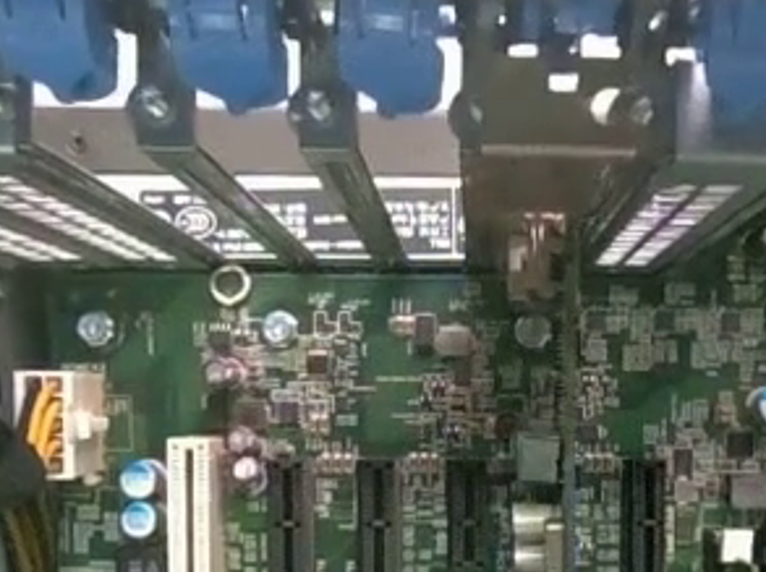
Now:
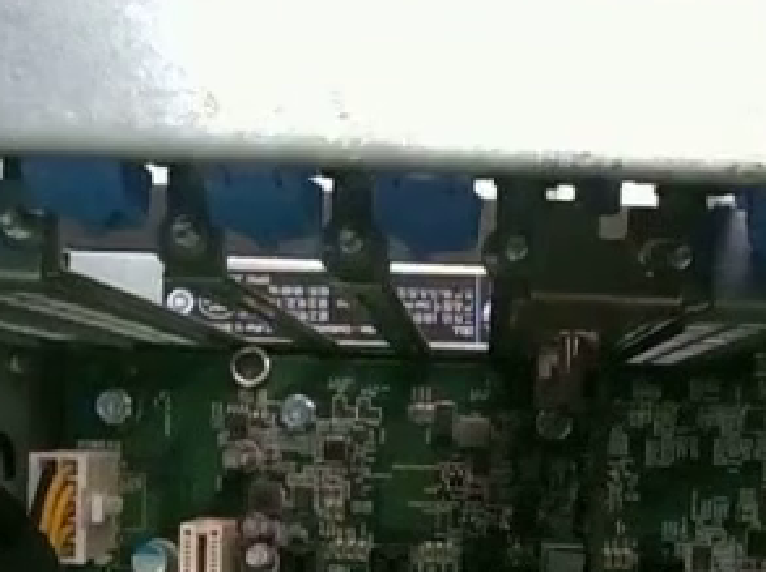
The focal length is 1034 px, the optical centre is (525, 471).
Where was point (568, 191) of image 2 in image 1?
[530, 49]
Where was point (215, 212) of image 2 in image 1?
[184, 74]
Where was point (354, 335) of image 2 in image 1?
[332, 250]
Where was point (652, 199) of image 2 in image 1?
[613, 52]
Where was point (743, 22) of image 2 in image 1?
out of view
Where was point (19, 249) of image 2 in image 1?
out of view
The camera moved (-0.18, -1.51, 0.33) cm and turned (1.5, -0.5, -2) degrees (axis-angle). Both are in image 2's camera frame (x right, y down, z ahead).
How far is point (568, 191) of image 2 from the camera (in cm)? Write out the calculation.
Match in image 1: (530, 49)
Lens distortion: small
Corrected for the turn = (530, 49) rotated by (-1.5, 0.5, 2) degrees = (553, 81)
Parallax in y = 81 - 191 = -110 px
Pixels from centre = 81 - 471 = -390 px
Depth = (focal length × move down - pixels from centre × move ahead) / parallax = (1034 × (-1.51) - (-390) × 0.33) / (-110) = (-1561.34 - (-128.7)) / (-110) = -1432.64 / (-110) = 13.0 cm
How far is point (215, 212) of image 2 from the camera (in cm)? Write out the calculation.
Match in image 1: (184, 74)
Lens distortion: small
Corrected for the turn = (184, 74) rotated by (-1.5, 0.5, 2) degrees = (211, 94)
Parallax in y = 94 - 212 = -118 px
Pixels from centre = 94 - 471 = -377 px
Depth = (focal length × move down - pixels from centre × move ahead) / parallax = (1034 × (-1.51) - (-377) × 0.33) / (-118) = (-1561.34 - (-124.41)) / (-118) = -1436.93 / (-118) = 12.2 cm
